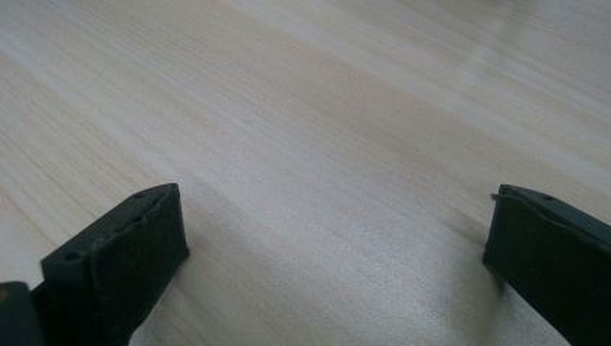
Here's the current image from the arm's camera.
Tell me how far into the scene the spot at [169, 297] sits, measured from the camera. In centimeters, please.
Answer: 9.3
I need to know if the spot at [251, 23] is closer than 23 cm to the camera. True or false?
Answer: True.
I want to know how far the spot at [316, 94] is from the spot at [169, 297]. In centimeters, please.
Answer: 8.9
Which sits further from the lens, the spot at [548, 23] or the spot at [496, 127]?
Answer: spot at [548, 23]
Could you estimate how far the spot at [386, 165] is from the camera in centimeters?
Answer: 11.2
